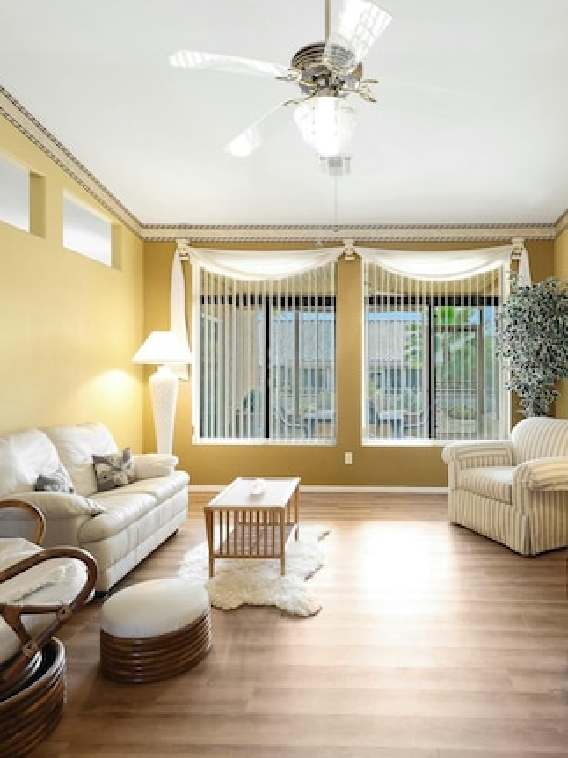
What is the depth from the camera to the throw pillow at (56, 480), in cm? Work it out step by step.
Edge pixels: (33, 486), (74, 488)
True size across the line of sight ≈ 24.1 cm
Apparent size = √((74 − 33)² + (488 − 486)²) = 41 px
Focal length ≈ 460 px
Depth = focal length × true size ÷ apparent size = 460 × 24.1 ÷ 41 = 270.4 cm
